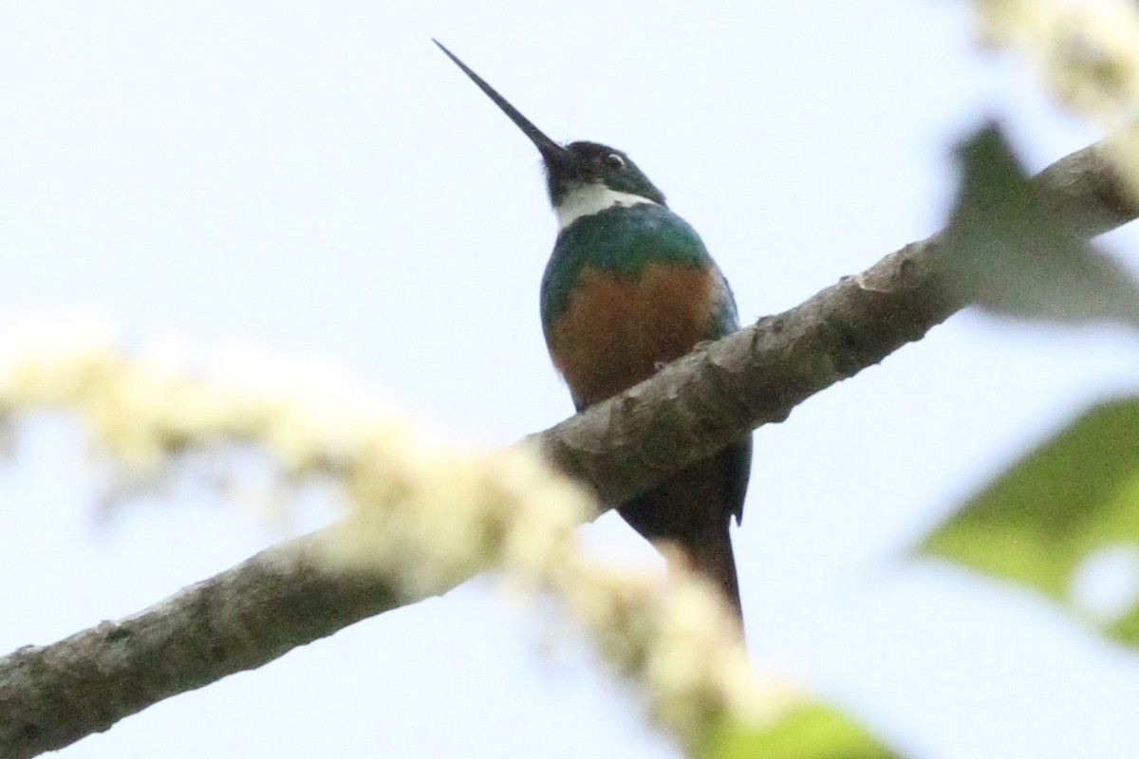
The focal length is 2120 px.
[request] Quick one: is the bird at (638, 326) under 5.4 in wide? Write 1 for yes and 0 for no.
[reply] 1
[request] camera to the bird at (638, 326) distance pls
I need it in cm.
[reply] 63.6 cm
